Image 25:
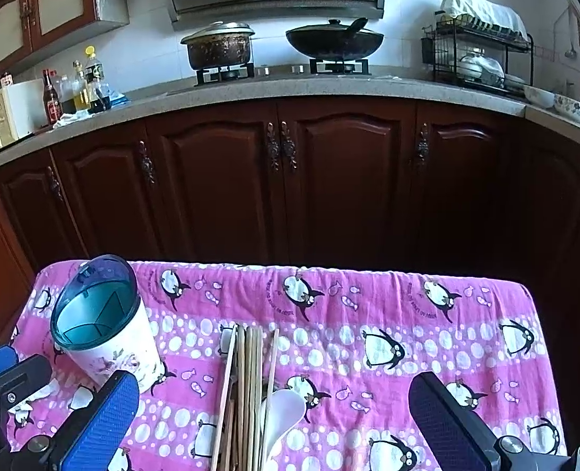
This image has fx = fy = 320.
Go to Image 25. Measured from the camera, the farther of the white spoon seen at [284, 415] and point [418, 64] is point [418, 64].
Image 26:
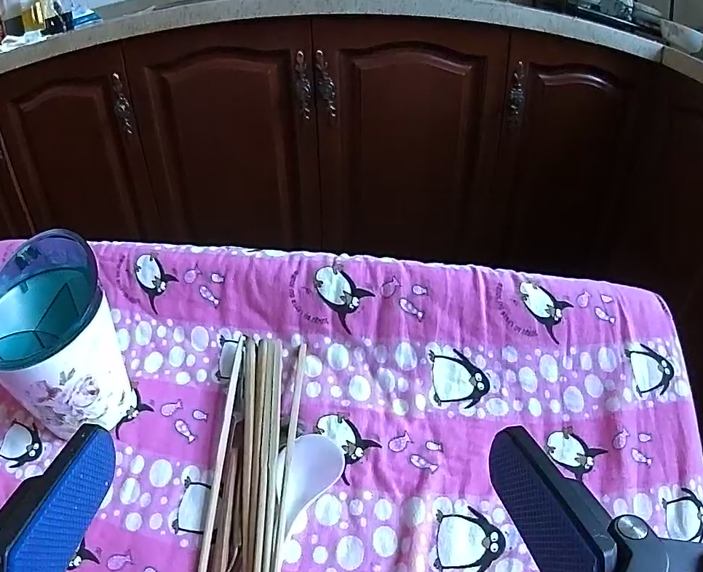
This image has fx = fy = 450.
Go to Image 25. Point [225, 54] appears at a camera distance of 37.0 inches.
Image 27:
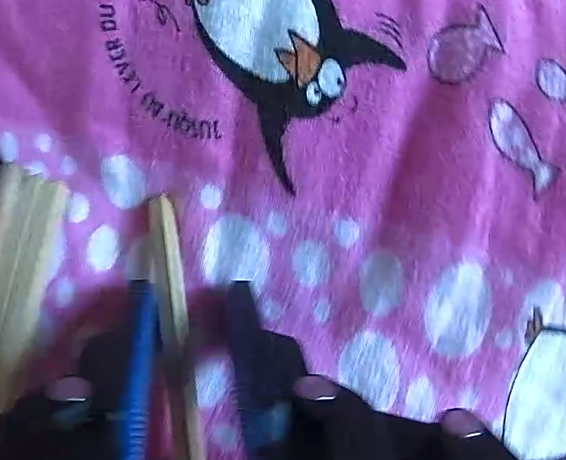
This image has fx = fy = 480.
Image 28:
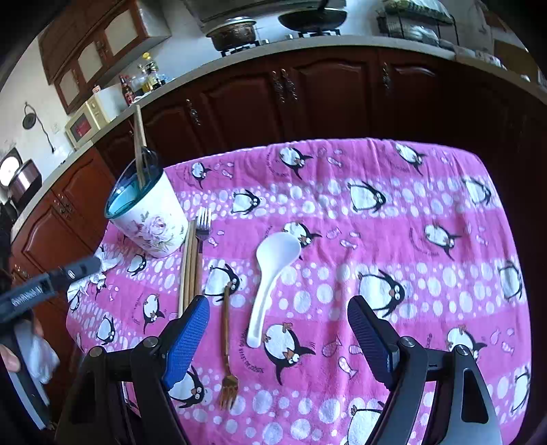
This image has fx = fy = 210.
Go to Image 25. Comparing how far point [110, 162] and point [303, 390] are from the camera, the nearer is point [303, 390].
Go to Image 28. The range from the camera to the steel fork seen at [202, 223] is 13.2 inches.
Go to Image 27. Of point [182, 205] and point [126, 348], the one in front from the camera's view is point [126, 348].
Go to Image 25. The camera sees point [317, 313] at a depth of 16.3 inches.
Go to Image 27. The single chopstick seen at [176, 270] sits 4.8 inches from the camera.
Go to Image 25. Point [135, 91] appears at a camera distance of 51.2 inches.
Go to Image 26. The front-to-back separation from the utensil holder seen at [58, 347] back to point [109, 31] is 18.1 inches.
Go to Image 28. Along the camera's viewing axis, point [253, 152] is 13.7 inches out.
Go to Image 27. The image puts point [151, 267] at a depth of 4.9 inches.
